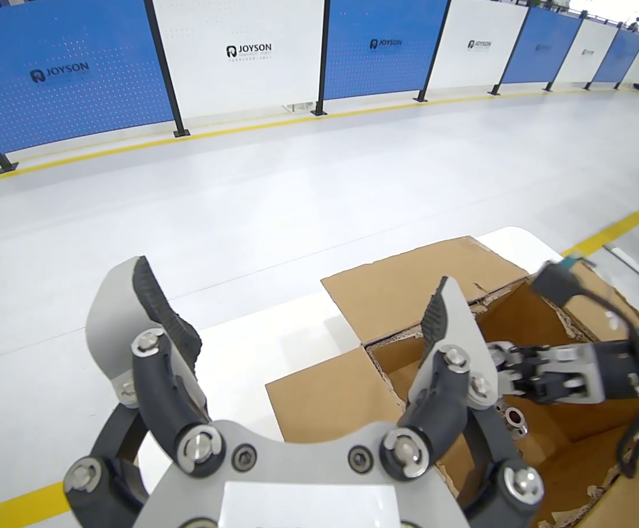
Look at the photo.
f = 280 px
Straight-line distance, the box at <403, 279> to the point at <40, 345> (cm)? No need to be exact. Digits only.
151
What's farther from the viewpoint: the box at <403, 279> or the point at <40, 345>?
point at <40, 345>
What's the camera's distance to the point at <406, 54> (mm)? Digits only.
2865
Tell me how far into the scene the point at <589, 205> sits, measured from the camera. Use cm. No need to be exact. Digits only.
217
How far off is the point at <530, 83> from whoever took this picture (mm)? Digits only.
4315
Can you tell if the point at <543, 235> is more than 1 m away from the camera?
Yes.
